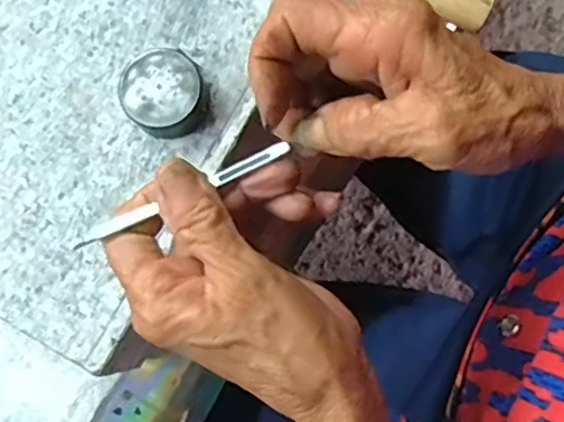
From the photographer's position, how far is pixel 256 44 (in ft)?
0.736

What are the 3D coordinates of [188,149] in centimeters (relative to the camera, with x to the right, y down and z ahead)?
(-4.5, -2.9, 31.5)

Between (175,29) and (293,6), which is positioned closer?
(293,6)

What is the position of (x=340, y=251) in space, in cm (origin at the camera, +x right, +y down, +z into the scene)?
(4.5, 3.1, 50.0)

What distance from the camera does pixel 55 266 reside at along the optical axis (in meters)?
0.312

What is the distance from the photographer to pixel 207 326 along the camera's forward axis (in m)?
0.231

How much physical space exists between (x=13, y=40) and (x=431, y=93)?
220 mm

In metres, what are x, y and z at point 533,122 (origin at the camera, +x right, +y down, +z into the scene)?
(0.088, -0.031, 0.225)

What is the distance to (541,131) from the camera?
8.92 inches

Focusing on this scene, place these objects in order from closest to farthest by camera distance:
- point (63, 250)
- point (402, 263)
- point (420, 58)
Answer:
point (420, 58), point (63, 250), point (402, 263)

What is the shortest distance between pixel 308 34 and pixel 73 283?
0.168 m

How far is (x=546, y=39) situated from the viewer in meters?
0.937

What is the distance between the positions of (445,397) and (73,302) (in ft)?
0.722

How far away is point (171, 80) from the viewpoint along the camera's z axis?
299 mm

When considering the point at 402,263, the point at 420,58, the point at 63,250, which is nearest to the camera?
the point at 420,58

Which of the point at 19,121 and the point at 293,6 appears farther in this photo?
the point at 19,121

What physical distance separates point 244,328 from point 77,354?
0.112 meters

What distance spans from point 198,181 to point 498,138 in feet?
0.357

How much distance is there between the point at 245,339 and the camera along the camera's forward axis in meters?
0.230

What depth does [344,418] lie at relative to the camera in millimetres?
237

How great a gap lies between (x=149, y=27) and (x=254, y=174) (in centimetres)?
11.8

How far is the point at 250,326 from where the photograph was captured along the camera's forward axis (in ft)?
0.752

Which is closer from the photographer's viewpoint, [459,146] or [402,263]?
[459,146]
